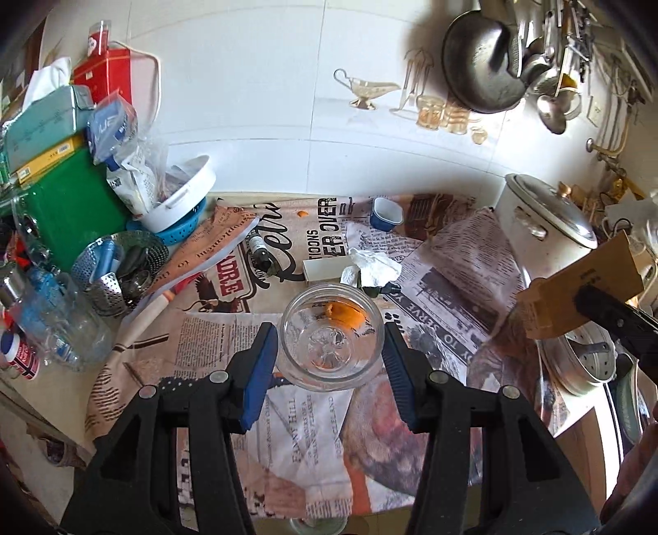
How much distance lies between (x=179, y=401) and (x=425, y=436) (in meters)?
0.292

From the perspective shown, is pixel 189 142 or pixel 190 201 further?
pixel 189 142

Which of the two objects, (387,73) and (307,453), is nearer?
(307,453)

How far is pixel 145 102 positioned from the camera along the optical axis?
1.111 feet

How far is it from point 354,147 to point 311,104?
124 millimetres

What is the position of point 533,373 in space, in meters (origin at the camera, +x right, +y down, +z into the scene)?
(0.330, 0.172, 0.282)

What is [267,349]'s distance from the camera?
10.4cm

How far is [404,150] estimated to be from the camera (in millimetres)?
479

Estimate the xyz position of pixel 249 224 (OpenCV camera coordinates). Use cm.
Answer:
(-16.0, -8.4, 49.0)

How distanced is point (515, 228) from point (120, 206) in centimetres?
76.1

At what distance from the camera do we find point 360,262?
0.361 m

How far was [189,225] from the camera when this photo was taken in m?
0.431

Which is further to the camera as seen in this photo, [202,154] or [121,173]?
[202,154]

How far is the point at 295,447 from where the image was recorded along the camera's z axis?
227 mm

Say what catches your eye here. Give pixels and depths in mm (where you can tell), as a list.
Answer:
- newspaper-covered table [222,338]: 318 mm
- clear round glass jar [331,336]
- crumpled white tissue [372,268]: 358 mm
- orange scrap [344,315]: 150 mm

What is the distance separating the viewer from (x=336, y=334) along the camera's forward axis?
14.4 cm

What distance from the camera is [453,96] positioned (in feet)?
1.277

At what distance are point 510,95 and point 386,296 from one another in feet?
1.599
